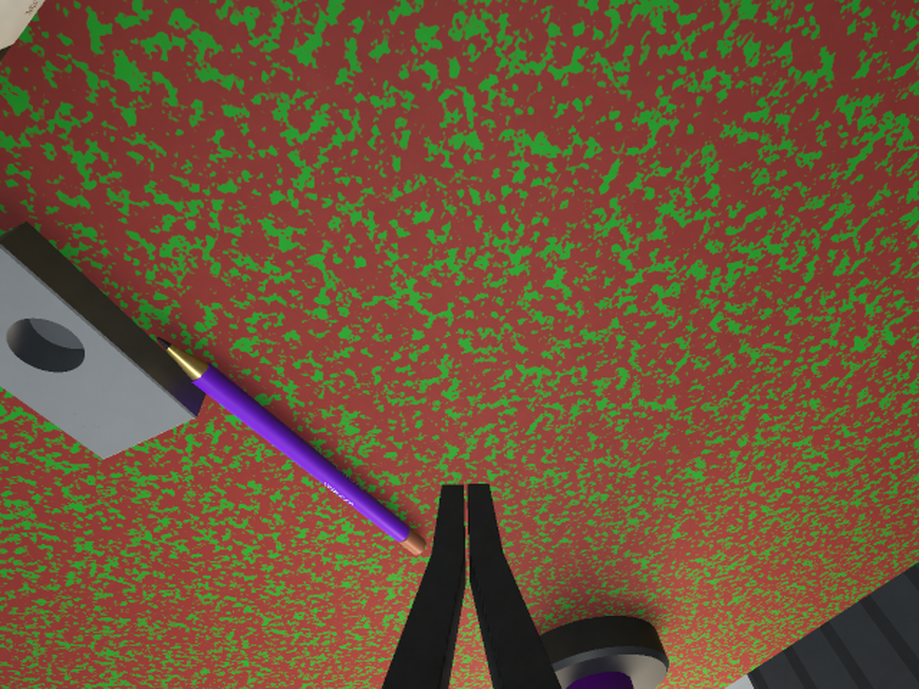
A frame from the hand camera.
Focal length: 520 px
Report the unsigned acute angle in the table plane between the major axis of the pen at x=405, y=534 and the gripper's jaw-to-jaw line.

61 degrees

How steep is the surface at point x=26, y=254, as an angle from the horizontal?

89 degrees

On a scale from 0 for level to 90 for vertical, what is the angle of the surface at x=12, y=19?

87 degrees

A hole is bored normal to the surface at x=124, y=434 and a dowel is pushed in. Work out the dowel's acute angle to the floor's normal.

0 degrees

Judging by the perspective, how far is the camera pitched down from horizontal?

53 degrees

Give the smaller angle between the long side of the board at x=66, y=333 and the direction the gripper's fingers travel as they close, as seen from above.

67 degrees

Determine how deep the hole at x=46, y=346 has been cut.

1 cm

